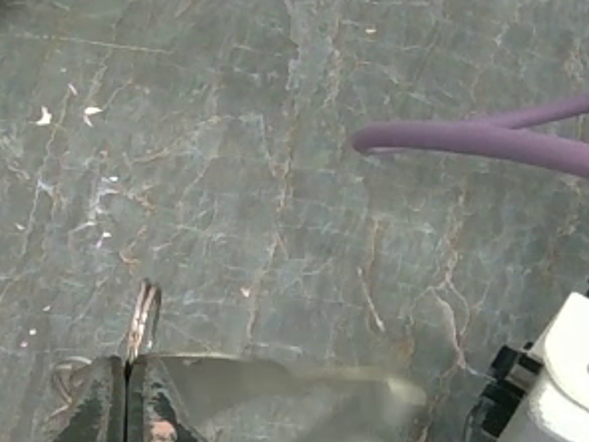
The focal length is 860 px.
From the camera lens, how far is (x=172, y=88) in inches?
18.03

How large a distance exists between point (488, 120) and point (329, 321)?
138 millimetres

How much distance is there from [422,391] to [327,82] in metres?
0.17

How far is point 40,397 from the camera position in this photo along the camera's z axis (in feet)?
1.24

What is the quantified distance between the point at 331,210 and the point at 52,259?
0.14 m

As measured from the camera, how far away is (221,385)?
1.292 feet

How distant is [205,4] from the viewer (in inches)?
19.03

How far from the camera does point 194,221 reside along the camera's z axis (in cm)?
42.7

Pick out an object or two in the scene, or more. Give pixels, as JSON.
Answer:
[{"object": "keyring", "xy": [144, 323]}]

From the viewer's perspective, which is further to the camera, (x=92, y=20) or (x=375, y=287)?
(x=92, y=20)

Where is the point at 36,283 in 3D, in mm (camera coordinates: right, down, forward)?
(-125, 30, 402)

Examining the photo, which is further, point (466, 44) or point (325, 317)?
point (466, 44)

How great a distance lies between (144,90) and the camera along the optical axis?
455mm

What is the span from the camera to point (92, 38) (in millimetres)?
465

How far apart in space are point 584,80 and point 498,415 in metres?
0.27

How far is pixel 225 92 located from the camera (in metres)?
0.46

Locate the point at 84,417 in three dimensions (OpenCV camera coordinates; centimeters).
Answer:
(-2.9, 2.7, 11.3)

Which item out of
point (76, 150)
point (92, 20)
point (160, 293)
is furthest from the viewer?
point (92, 20)
